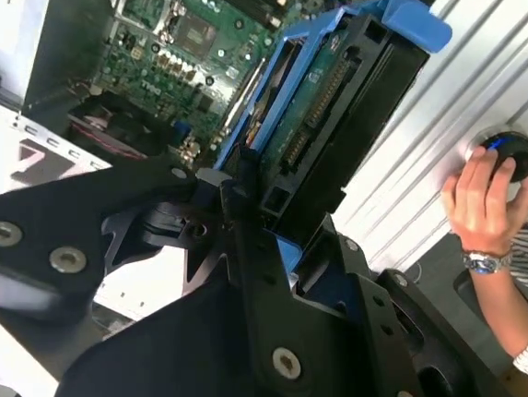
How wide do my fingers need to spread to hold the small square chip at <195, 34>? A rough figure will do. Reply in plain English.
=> The real-world width of the small square chip at <195, 34> is close to 43 millimetres.
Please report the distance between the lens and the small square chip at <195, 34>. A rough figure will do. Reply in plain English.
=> The camera sees the small square chip at <195, 34> at a depth of 427 millimetres.
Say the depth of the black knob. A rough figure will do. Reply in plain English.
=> The depth of the black knob is 438 millimetres.
